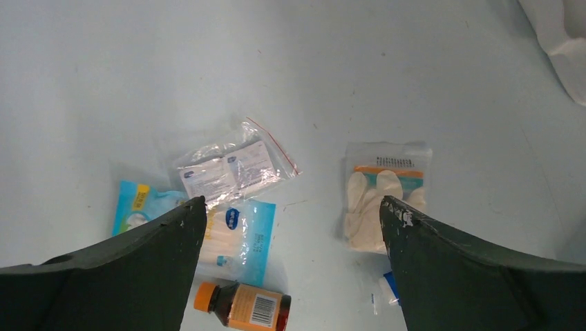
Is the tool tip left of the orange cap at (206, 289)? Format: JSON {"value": false}
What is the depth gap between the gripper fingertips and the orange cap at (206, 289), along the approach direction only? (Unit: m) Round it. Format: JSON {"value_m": 0.02}
